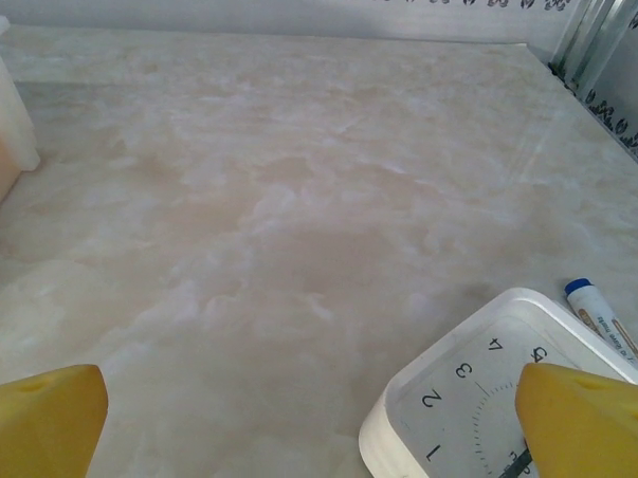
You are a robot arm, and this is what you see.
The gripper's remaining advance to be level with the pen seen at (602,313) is 3.4 inches.
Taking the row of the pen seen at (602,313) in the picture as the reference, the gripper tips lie below it.
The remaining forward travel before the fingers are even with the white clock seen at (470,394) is 1.3 inches.
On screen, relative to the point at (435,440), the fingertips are higher.
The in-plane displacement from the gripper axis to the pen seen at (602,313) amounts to 5.3 inches right and 1.8 inches down.
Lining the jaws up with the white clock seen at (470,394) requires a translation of 2.1 inches right and 1.5 inches down.
